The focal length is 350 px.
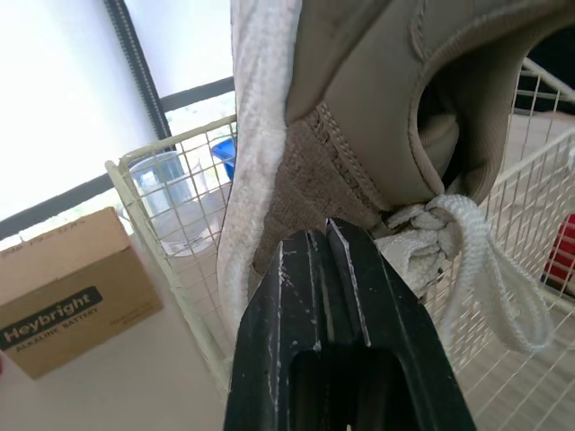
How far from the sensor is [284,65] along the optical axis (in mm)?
96

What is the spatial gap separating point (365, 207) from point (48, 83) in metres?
0.643

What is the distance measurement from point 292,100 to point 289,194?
2.6 cm

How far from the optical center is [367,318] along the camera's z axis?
60 mm

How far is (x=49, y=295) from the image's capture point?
0.312m

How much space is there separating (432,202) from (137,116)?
0.675 meters

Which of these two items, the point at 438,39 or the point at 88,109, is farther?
the point at 88,109

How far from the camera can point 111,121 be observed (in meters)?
0.640

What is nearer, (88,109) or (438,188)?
(438,188)

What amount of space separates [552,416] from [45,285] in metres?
0.410

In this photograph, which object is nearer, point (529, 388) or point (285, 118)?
point (285, 118)

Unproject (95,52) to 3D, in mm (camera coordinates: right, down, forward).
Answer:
(-318, -259, 587)

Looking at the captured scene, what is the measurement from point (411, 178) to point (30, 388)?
0.406 m

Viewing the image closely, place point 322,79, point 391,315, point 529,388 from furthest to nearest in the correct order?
point 529,388 → point 322,79 → point 391,315

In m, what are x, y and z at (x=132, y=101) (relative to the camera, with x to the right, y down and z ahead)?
(-0.285, -0.197, 0.651)

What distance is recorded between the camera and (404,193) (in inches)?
3.76

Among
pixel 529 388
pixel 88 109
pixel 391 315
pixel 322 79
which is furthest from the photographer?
pixel 88 109

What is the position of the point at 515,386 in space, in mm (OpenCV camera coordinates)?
(175, 137, 275)

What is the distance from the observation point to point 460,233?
95 mm

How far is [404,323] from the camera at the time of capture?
2.38 inches

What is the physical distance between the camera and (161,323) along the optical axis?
375mm

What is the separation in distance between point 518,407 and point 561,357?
6.3 centimetres

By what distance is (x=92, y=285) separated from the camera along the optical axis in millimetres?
328
